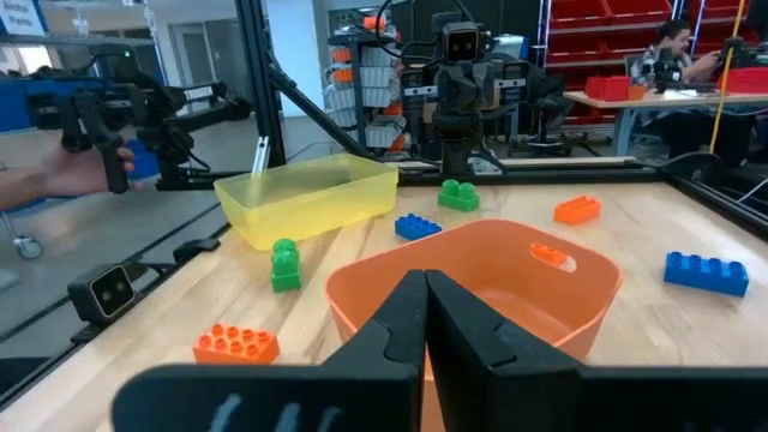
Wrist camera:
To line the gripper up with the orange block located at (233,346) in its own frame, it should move 13.9 cm to the left and 15.9 cm down.
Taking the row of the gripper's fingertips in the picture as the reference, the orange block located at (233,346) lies below it.
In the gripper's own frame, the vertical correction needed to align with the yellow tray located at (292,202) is 10.9 cm down.
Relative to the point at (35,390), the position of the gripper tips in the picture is higher.
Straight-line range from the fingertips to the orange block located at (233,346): 27.0 cm.
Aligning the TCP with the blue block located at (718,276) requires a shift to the right.
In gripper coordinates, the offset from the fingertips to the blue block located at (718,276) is 31.0 cm to the right, 12.7 cm down and 23.0 cm forward.
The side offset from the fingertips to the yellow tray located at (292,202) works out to 13.8 cm to the left.
